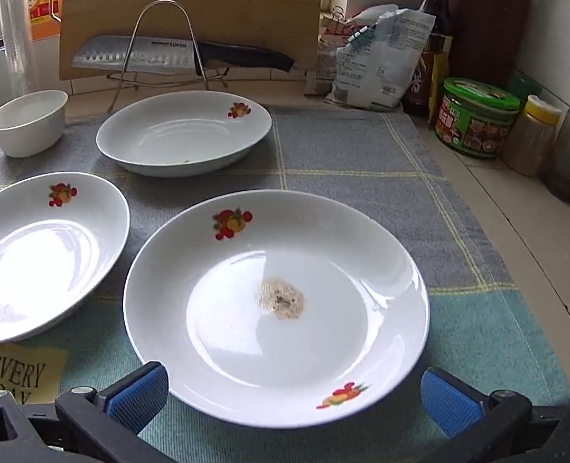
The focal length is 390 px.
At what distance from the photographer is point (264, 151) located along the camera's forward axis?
0.409 m

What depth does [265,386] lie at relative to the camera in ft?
0.674

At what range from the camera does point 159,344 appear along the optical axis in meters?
0.205

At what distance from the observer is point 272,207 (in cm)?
29.5

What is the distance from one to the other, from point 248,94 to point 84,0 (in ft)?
0.918

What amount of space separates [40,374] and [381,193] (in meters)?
0.318

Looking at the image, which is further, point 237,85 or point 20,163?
point 237,85

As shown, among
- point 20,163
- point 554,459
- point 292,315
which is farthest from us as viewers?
point 20,163

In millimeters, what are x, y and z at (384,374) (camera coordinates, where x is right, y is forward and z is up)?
(53, 194, -75)

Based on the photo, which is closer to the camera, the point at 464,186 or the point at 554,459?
the point at 554,459

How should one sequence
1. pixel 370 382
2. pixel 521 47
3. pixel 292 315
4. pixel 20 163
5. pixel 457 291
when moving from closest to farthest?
1. pixel 370 382
2. pixel 292 315
3. pixel 457 291
4. pixel 20 163
5. pixel 521 47

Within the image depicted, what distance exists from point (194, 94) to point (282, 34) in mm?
142

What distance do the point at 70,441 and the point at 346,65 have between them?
1.712ft

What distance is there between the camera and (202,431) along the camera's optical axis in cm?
18.4

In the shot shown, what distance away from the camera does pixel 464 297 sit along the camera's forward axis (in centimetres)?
27.0

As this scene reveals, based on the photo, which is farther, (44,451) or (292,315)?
(292,315)

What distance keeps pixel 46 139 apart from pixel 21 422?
42.2 centimetres

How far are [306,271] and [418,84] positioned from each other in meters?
0.369

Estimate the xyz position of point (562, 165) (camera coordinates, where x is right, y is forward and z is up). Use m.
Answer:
(0.341, 0.398, 0.092)

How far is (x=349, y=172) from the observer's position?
39.0 cm

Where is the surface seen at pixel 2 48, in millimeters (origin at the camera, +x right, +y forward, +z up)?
(-471, 483, 324)

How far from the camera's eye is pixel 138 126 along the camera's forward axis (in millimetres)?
415

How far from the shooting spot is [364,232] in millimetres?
277
